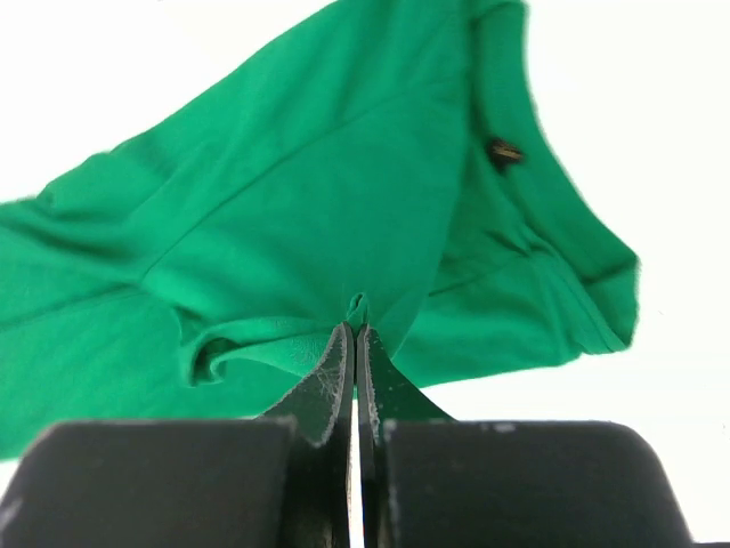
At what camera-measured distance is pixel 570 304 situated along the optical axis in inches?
8.15

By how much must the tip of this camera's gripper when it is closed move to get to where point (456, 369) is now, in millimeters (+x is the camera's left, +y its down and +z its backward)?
(-54, 31, -96)

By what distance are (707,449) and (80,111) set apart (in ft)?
1.428

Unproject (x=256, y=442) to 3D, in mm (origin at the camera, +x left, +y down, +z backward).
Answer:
(8, 12, -33)

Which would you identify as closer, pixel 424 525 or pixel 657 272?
pixel 424 525

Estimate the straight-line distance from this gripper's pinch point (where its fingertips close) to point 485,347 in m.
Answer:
0.109

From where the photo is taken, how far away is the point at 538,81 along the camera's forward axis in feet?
0.707

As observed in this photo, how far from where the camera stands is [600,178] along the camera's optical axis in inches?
8.39

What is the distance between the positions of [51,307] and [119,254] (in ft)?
0.213

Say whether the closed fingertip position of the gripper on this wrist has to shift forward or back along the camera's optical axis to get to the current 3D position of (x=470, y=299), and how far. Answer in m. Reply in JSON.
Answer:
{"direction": "forward", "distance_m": 0.081}

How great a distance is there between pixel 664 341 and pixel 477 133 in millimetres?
137

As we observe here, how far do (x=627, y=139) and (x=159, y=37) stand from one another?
0.282 meters

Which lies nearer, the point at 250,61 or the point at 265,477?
the point at 265,477

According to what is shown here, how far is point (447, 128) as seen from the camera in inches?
8.78

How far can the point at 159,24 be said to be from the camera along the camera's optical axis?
284 mm

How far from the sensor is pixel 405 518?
0.099ft

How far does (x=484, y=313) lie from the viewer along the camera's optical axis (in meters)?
0.229

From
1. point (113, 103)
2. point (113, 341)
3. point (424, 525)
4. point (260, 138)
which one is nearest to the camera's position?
point (424, 525)

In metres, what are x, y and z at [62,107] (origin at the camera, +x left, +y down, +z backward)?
(0.220, -0.122, -0.322)

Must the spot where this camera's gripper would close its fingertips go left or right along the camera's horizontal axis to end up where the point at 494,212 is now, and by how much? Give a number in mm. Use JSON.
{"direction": "right", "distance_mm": 67}

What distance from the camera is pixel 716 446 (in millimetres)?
214

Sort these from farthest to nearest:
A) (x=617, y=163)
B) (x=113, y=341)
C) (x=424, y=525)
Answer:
1. (x=113, y=341)
2. (x=617, y=163)
3. (x=424, y=525)

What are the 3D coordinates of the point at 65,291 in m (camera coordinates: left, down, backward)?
(0.184, 0.010, -0.274)

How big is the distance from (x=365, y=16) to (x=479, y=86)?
0.217 feet

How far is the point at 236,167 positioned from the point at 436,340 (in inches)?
5.63

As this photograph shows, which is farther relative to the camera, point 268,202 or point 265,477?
point 268,202

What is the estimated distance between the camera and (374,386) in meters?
0.092
